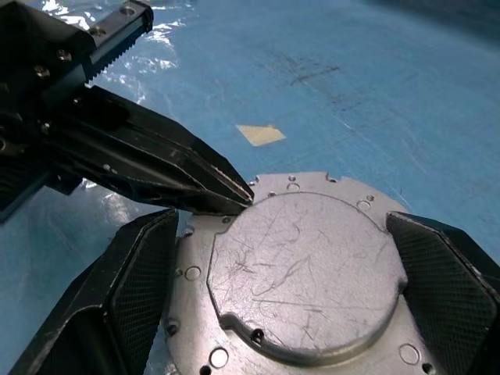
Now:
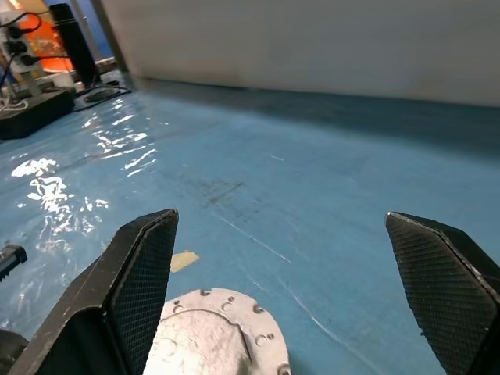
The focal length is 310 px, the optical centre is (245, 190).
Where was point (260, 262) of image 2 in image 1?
[365, 160]
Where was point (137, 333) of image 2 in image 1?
on the gripper
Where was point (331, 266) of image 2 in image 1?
[460, 186]
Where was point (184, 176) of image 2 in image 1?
[263, 45]
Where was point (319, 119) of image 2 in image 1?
[438, 16]
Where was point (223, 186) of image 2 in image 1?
[313, 66]
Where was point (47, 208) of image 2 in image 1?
hidden
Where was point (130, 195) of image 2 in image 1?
[196, 52]
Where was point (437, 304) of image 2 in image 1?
on the gripper
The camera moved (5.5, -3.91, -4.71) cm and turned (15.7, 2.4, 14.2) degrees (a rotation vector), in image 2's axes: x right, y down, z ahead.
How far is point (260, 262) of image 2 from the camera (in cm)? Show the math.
Same point in image 1: (365, 160)
Lens distortion: small
Corrected for the turn = (365, 160) rotated by (-15.7, -2.4, -14.2) degrees = (350, 218)
Disparity in x = 350 - 260 = 90 px
Pixels from centre = 350 - 245 = 105 px
Depth = (focal length * move right - pixels from centre * move ahead) / disparity = (310 * 5.5 - 105 * (-4.71)) / 90 = (1705 - (-494.55)) / 90 = 2199.55 / 90 = 24.4 cm
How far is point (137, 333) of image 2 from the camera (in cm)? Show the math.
Same point in image 1: it moves with the camera, so can't triangulate
Estimated depth: about 6.9 cm
